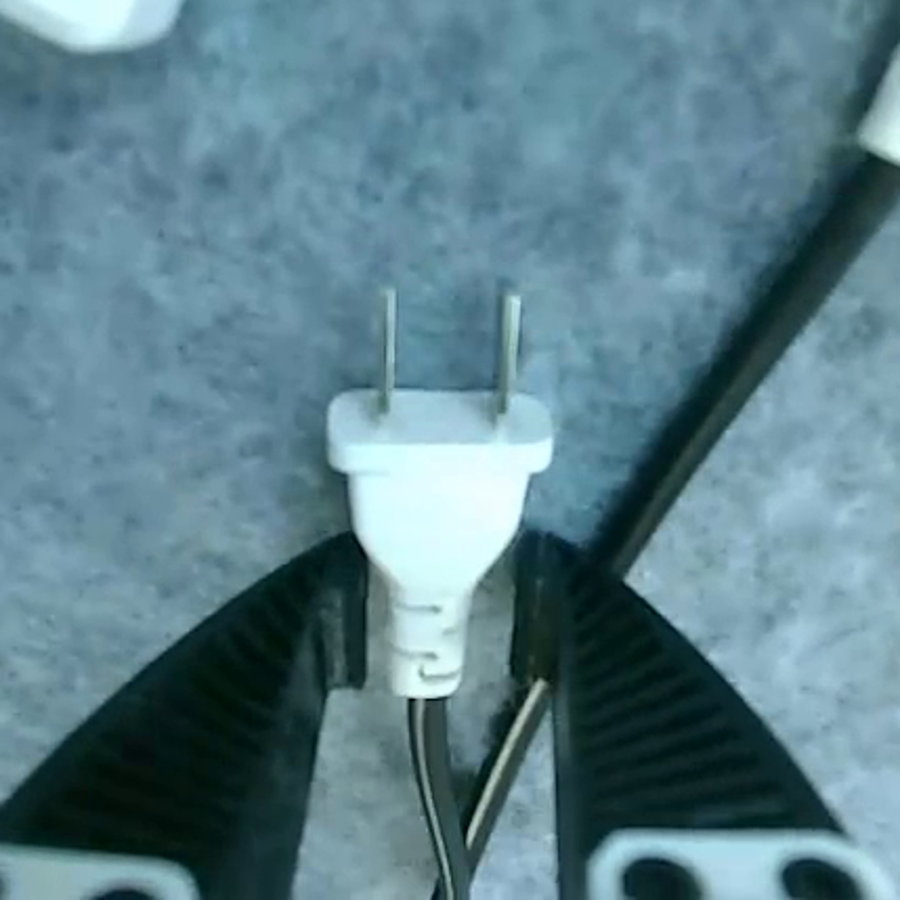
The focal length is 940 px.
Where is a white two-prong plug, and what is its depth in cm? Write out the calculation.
Location: (439, 491)
Opposite edges: (350, 511), (551, 457)
Apparent size = √((551 − 350)² + (511 − 457)²) = 208 px
Actual size ≈ 2.3 cm
Distance = focal length × actual size ÷ apparent size = 940 × 2.3 ÷ 208 = 10.4 cm
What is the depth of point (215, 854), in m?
0.08
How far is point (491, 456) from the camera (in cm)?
10.0
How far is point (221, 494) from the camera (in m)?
0.12
